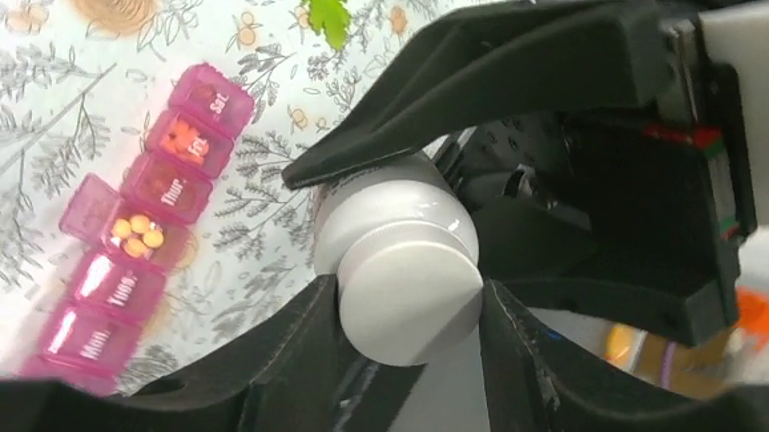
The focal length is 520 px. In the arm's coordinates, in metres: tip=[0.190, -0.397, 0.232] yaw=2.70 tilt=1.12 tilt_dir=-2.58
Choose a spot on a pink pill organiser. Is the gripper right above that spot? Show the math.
Pink pill organiser: pixel (135, 225)
Spot straight below the gripper: (410, 289)
Offset right in the picture: about -0.005 m
Offset up in the picture: about 0.017 m
Picture right, in the arm's axes = (cos(yaw), sin(yaw)) = (cos(2.70), sin(2.70)) = (-0.904, 0.427)
Picture up, in the arm's axes = (-sin(yaw), cos(yaw)) = (-0.427, -0.904)
Move = offset right * picture right + offset up * picture up = -0.005 * (-0.904, 0.427) + 0.017 * (-0.427, -0.904) = (-0.003, -0.018) m
Target = tip + move = (0.190, -0.397) + (-0.003, -0.018) = (0.187, -0.415) m
Distance to move = sqrt((-0.003)^2 + (-0.018)^2) = 0.018 m
Lined up (within 0.02 m)? 0.018 < 0.02, so yes
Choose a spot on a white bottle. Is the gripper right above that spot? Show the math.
White bottle: pixel (394, 234)
Spot straight below the gripper: (410, 289)
Offset right in the picture: about -0.014 m
Offset up in the picture: about 0.016 m
Picture right, in the arm's axes = (cos(yaw), sin(yaw)) = (cos(2.70), sin(2.70)) = (-0.904, 0.427)
Picture up, in the arm's axes = (-sin(yaw), cos(yaw)) = (-0.427, -0.904)
Move = offset right * picture right + offset up * picture up = -0.014 * (-0.904, 0.427) + 0.016 * (-0.427, -0.904) = (0.006, -0.020) m
Target = tip + move = (0.190, -0.397) + (0.006, -0.020) = (0.196, -0.417) m
Distance to move = sqrt(0.006^2 + (-0.020)^2) = 0.021 m
Lined up (within 0.02 m)? 0.021 >= 0.02, so no
